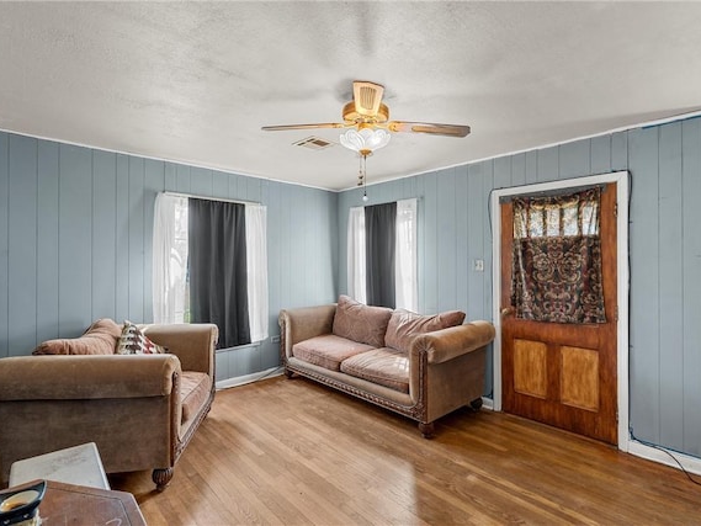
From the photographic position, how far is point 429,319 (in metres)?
3.76

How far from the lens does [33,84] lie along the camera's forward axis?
2.21 meters

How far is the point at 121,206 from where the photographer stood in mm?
3577

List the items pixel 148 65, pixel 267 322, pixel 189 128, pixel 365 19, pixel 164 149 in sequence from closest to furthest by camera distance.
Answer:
pixel 365 19, pixel 148 65, pixel 189 128, pixel 164 149, pixel 267 322

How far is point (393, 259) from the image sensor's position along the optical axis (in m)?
4.56

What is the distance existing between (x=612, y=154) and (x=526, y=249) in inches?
38.7

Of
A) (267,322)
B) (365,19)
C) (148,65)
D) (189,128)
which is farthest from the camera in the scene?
(267,322)

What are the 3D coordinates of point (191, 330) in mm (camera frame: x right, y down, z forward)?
(-1417, 607, 3369)

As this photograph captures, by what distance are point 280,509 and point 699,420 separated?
2.84 m

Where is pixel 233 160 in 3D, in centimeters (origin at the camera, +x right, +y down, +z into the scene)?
(-120, -105, 386)

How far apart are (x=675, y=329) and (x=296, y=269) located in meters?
3.84

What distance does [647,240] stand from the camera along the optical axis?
275 cm

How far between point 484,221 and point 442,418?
193 centimetres

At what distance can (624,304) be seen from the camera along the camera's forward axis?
9.37 feet

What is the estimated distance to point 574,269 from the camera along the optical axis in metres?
3.08

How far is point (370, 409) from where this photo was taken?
364cm

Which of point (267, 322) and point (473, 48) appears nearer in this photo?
point (473, 48)

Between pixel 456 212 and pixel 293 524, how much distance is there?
308 centimetres

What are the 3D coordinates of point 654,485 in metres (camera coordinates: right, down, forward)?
(1.96, 1.43, 2.37)

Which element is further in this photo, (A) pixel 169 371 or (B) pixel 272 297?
(B) pixel 272 297

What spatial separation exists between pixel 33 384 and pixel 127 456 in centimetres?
67

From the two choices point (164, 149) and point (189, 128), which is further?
point (164, 149)

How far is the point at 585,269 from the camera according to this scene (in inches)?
119
